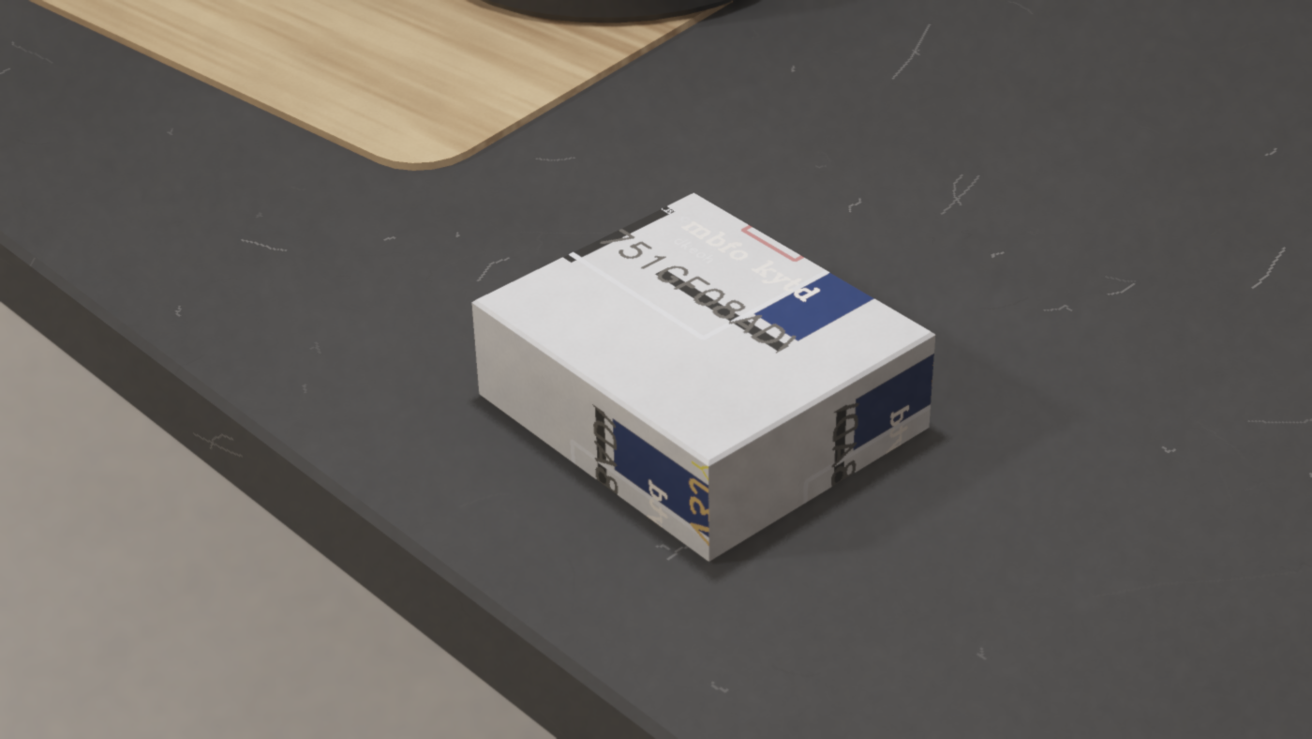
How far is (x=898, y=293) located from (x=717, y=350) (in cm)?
8.4

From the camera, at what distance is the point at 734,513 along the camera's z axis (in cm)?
49.1

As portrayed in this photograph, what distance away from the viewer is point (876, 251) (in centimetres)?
59.1

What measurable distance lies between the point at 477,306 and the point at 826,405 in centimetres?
8.8

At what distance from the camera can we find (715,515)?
1.597ft

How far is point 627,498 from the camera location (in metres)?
0.509

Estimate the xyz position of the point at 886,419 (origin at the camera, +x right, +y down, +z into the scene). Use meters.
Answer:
(0.053, 0.012, 0.516)

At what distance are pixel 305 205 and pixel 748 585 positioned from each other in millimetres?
194

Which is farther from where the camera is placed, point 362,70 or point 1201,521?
point 362,70

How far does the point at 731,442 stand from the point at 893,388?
5.0 cm

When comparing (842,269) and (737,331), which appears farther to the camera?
(842,269)

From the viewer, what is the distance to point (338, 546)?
528 millimetres

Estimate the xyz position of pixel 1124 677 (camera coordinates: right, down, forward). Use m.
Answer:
(0.097, 0.064, 0.463)

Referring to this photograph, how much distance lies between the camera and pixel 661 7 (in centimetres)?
68.5

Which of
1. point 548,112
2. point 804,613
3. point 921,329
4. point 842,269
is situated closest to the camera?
point 804,613

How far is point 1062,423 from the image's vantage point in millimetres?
531

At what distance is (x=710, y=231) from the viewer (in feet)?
1.799
